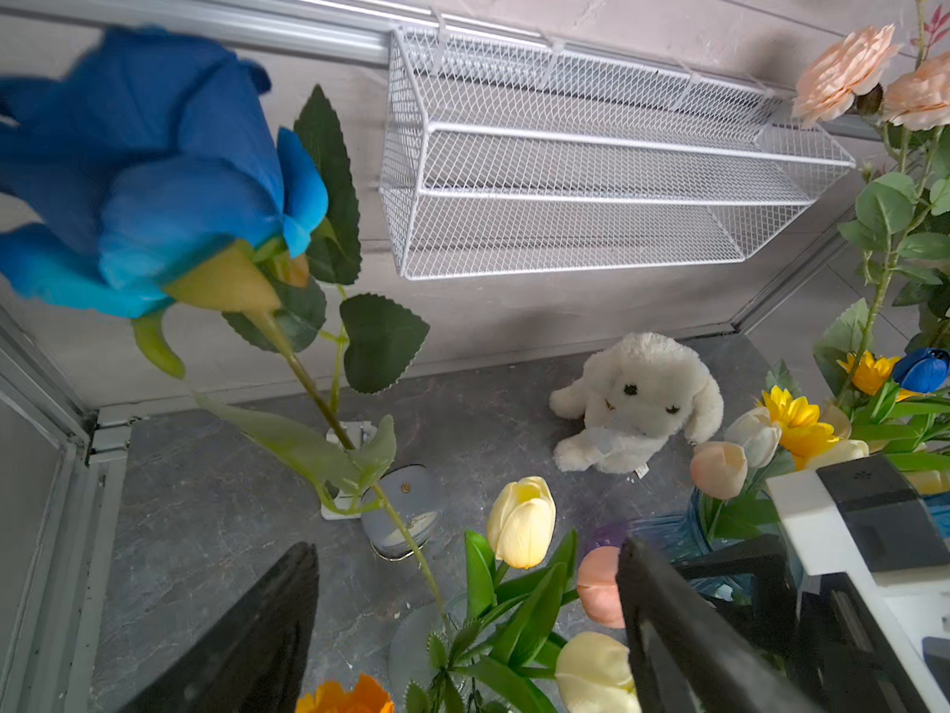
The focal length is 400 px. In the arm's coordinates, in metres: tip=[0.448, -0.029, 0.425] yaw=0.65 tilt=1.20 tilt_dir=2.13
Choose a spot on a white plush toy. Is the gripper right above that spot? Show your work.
White plush toy: at (643, 390)
Where the gripper would land: (373, 679)
Error right in the picture ≈ 0.258 m
Error up in the picture ≈ 0.237 m
Picture right, in the arm's axes = (cos(yaw), sin(yaw)) = (cos(0.65), sin(0.65)) = (0.796, 0.605)
Picture up, in the arm's axes = (-sin(yaw), cos(yaw)) = (-0.605, 0.796)
Move = error right · picture right + error up · picture up = 0.258 · (0.796, 0.605) + 0.237 · (-0.605, 0.796) = (0.062, 0.345) m
Goal = tip + move = (0.448, -0.029) + (0.062, 0.345) = (0.510, 0.316) m
Length of the move = √(0.062² + 0.345²) = 0.351 m
Lined up (within 0.02 m)? 0.351 ≥ 0.02, so no
